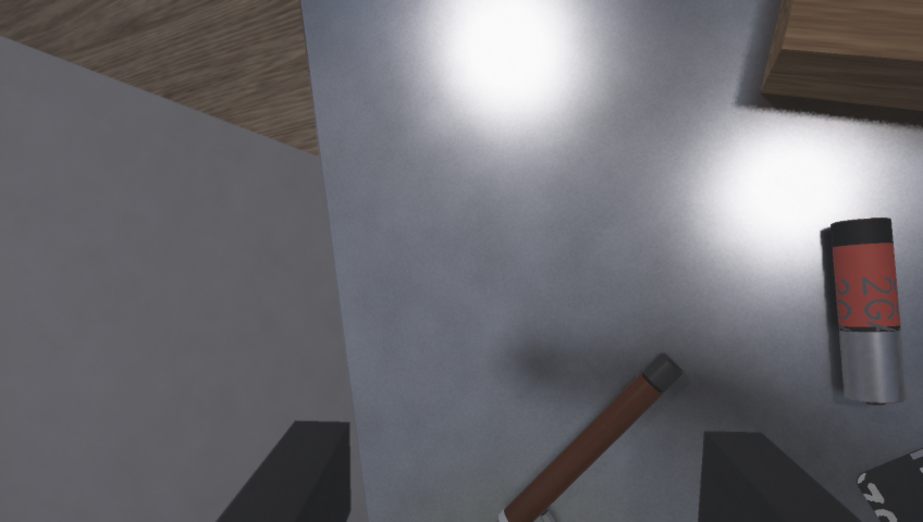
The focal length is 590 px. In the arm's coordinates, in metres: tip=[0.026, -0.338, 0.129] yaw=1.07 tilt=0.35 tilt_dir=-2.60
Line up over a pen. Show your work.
Pen: pixel (594, 439)
Going straight down, the gripper lands at: (575, 400)
Gap right in the picture ≈ 0.008 m
Gap up in the picture ≈ -0.010 m
Picture right, in the arm's axes = (cos(yaw), sin(yaw)) = (cos(1.07), sin(1.07)) = (0.480, 0.877)
Picture up, in the arm's axes = (-sin(yaw), cos(yaw)) = (-0.877, 0.480)
Move = gap right × picture right + gap up × picture up = 0.008 × (0.480, 0.877) + (-0.010) × (-0.877, 0.480) = (0.013, 0.002) m
New position = tip + move = (0.026, -0.338) + (0.013, 0.002) = (0.039, -0.336) m
Length of the move = √(0.013² + 0.002²) = 0.013 m
Already lined up (within 0.02 m)? 0.013 < 0.02, so yes
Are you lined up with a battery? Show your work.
Battery: pixel (869, 311)
Going straight down, the gripper lands at: (575, 400)
Gap right in the picture ≈ 0.081 m
Gap up in the picture ≈ 0.033 m
Picture right, in the arm's axes = (cos(yaw), sin(yaw)) = (cos(1.07), sin(1.07)) = (0.480, 0.877)
Picture up, in the arm's axes = (-sin(yaw), cos(yaw)) = (-0.877, 0.480)
Move = gap right × picture right + gap up × picture up = 0.081 × (0.480, 0.877) + 0.033 × (-0.877, 0.480) = (0.010, 0.087) m
New position = tip + move = (0.026, -0.338) + (0.010, 0.087) = (0.036, -0.251) m
Length of the move = √(0.010² + 0.087²) = 0.088 m
Lined up (within 0.02 m)? 0.088 ≥ 0.02, so no
